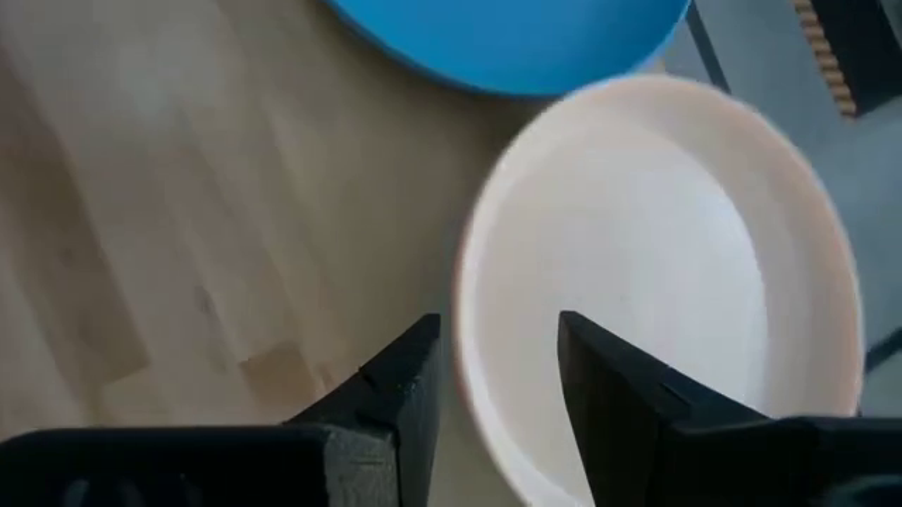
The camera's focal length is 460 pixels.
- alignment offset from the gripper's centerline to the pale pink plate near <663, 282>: right: 0.077 m, then down: 0.025 m
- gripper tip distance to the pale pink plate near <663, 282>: 0.118 m
